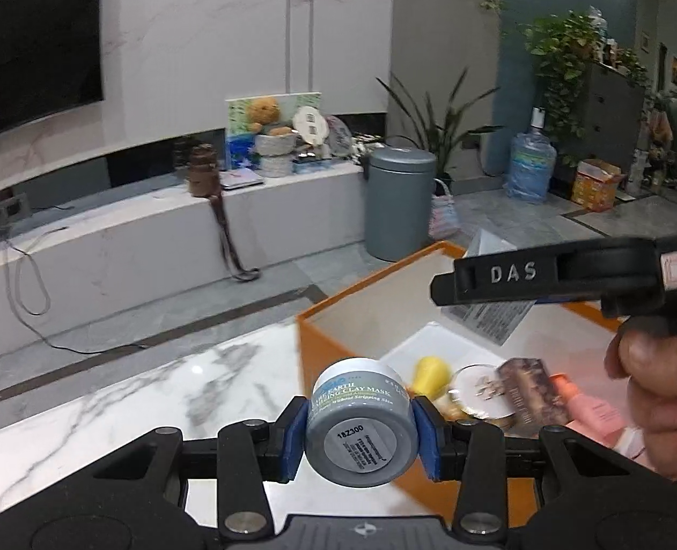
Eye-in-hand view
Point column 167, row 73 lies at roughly 46.6 in from the camera.
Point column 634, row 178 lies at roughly 103.9 in from the camera.
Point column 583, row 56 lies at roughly 72.0 in from the camera.
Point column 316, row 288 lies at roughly 52.3 in from the camera.
